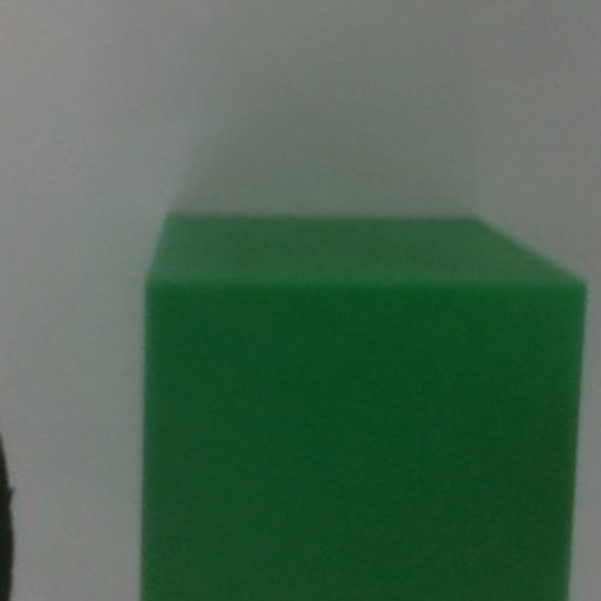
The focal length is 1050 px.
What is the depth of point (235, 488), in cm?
13.6
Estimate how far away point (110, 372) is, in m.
0.178
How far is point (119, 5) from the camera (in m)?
0.163
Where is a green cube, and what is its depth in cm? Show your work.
Position in the image: (365, 339)
Edges: (146, 424), (577, 428)
Apparent size = √((577 − 146)² + (428 − 424)²) = 431 px
Actual size ≈ 5.8 cm
Distance = focal length × actual size ÷ apparent size = 1050 × 5.8 ÷ 431 = 14.1 cm
